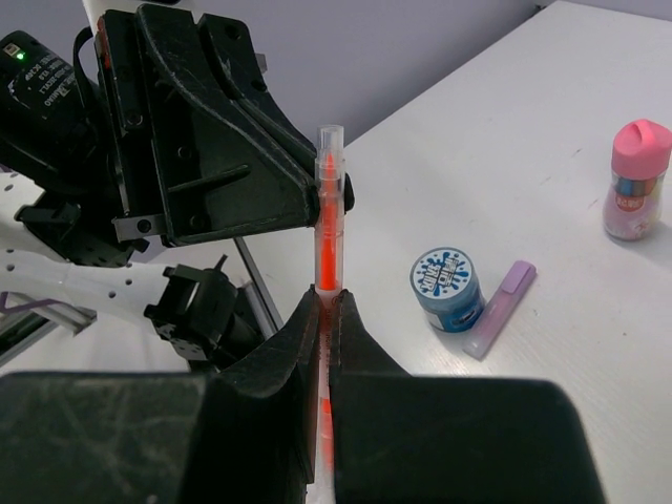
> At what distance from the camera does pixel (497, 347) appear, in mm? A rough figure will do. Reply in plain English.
About 412 mm.
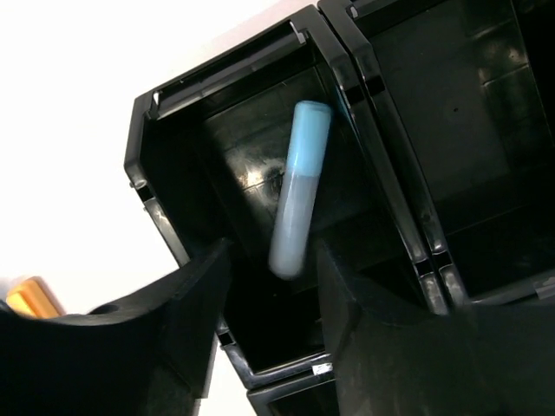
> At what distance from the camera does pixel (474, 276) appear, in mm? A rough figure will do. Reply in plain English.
About 178 mm.
